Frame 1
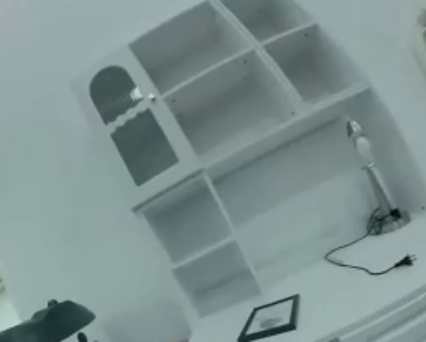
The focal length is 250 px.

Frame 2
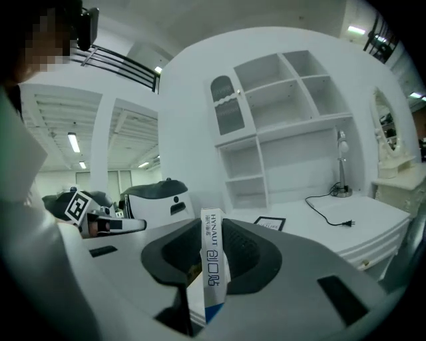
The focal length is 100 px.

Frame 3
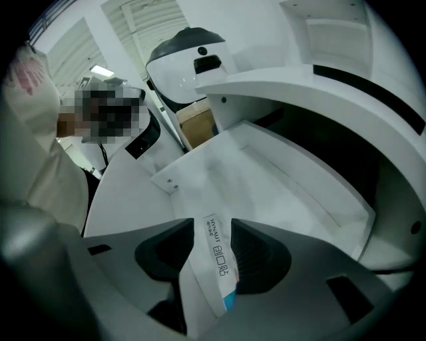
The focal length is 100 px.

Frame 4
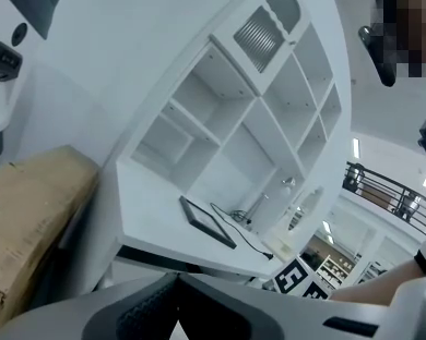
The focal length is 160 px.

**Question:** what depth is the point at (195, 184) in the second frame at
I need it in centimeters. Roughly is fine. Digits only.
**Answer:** 115

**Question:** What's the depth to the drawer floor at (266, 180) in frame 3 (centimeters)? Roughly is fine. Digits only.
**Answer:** 21

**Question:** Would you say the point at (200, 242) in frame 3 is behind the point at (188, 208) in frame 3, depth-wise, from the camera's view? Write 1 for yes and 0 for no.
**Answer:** 0

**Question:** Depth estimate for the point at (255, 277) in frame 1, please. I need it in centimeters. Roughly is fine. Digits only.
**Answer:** 78

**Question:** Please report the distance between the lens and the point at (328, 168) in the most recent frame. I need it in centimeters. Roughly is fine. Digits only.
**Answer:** 171

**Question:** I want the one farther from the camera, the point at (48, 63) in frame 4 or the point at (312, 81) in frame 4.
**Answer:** point at (312, 81) in frame 4

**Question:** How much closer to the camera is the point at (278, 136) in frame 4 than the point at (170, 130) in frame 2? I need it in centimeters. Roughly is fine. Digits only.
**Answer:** 53

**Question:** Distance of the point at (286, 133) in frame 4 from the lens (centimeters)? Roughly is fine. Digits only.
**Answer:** 98

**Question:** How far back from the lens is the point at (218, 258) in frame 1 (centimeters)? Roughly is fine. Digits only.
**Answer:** 104

